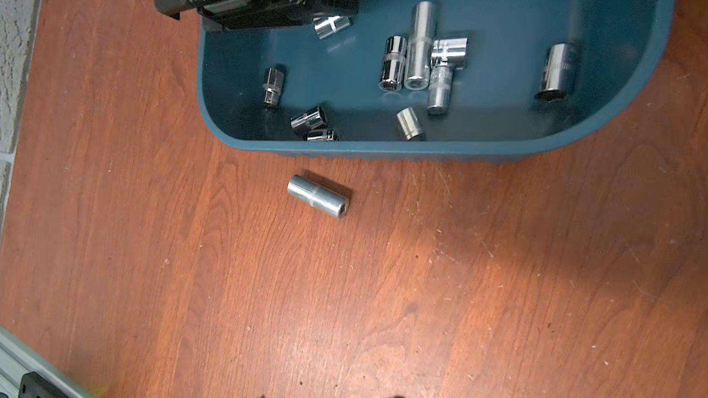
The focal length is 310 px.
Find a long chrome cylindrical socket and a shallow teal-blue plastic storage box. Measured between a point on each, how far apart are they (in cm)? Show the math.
Long chrome cylindrical socket: at (417, 72), depth ≈ 20.3 cm
Shallow teal-blue plastic storage box: at (518, 11), depth ≈ 19.4 cm
Gap in the image plane ≈ 6.9 cm
Depth gap = 20.3 − 19.4 = 0.9 cm
Straight-line distance = √(gap in the image plane² + depth gap²) = √(6.9² + 0.9²) = 7.0 cm
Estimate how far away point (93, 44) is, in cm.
36.1
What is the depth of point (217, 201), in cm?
28.4
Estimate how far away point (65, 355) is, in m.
0.36
